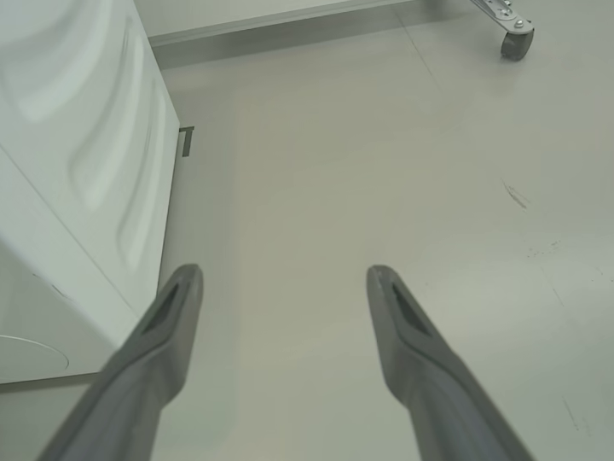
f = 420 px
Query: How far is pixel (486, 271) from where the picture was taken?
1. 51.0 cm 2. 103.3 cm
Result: 1.
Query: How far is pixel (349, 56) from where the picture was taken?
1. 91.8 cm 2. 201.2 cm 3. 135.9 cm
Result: 1.
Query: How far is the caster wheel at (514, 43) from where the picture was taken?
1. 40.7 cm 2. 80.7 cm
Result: 2.
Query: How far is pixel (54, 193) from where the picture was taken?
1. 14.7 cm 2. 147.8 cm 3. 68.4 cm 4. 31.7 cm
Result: 4.
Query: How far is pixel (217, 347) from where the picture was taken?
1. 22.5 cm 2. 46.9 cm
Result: 2.
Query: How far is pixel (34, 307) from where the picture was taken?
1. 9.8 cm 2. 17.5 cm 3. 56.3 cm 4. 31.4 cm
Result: 4.
